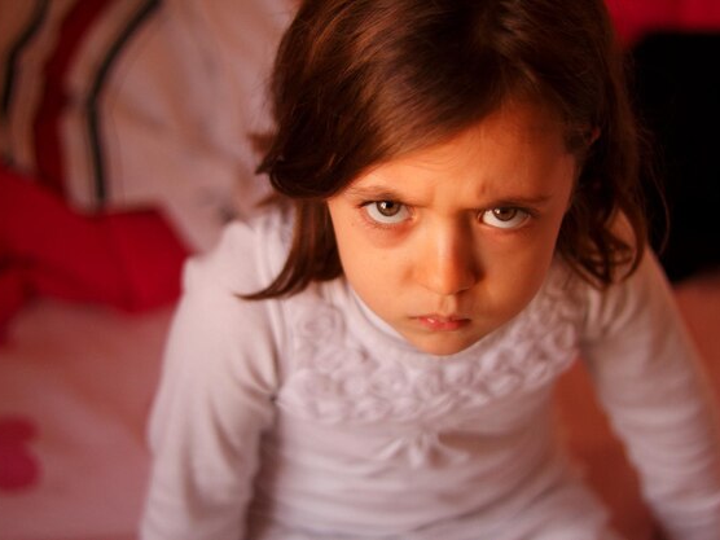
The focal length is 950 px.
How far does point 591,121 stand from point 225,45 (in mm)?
656

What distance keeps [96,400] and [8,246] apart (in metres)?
0.24

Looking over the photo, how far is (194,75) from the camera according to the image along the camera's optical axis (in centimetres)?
116

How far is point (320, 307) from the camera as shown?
690mm

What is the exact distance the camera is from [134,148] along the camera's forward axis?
1.12 meters

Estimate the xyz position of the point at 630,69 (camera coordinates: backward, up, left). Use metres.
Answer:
(-0.70, 0.15, -0.20)

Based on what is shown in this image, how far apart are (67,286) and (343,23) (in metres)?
0.70

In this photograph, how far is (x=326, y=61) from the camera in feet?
1.83

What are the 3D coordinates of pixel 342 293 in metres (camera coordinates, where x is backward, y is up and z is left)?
(-0.69, -0.02, 0.01)

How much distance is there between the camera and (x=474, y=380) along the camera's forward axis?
2.32ft

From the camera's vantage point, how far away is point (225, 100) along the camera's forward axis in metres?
1.14

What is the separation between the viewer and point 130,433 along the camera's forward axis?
99 cm

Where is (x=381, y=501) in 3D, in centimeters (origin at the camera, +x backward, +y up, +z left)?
(-77, -19, -2)

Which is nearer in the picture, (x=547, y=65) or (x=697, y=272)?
(x=547, y=65)

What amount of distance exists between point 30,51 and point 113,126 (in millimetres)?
140

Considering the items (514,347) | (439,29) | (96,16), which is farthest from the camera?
(96,16)

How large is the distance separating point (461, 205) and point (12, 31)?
0.80 m

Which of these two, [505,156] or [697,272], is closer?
[505,156]

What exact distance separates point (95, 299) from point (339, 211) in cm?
63

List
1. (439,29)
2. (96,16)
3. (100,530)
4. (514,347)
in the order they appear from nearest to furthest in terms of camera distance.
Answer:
(439,29) < (514,347) < (100,530) < (96,16)

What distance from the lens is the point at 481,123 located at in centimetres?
52

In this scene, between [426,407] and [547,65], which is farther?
[426,407]

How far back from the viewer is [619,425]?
0.83m
